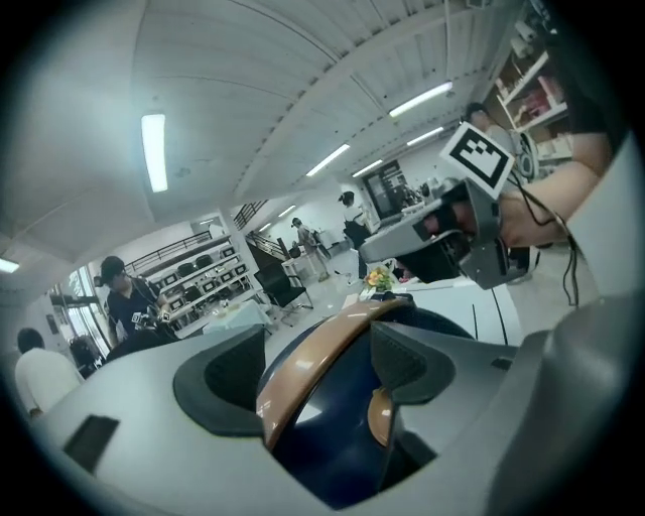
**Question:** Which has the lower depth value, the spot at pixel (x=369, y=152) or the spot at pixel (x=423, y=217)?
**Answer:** The spot at pixel (x=423, y=217)

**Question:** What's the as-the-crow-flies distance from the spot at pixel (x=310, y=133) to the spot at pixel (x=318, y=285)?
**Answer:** 3.13 meters

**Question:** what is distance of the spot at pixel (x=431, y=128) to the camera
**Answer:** 3.13 meters

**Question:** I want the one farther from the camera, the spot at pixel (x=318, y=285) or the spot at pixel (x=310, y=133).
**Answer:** The spot at pixel (x=318, y=285)

